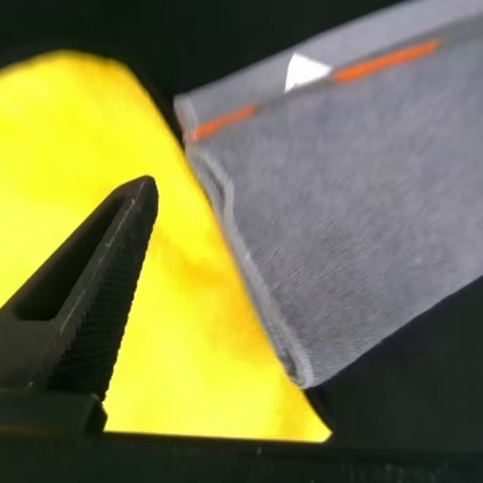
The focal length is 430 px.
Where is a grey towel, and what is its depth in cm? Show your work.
Pixel: (353, 179)
Edges: (384, 69), (480, 274)
Apparent span = √((480 − 384)² + (274 − 69)²) = 226 px
Physical span ≈ 16.5 cm
Distance from the camera = focal length × physical span ÷ apparent span = 430 × 16.5 ÷ 226 = 31.4 cm
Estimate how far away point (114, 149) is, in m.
0.25
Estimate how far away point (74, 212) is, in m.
0.24
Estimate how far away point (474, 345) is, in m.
0.33
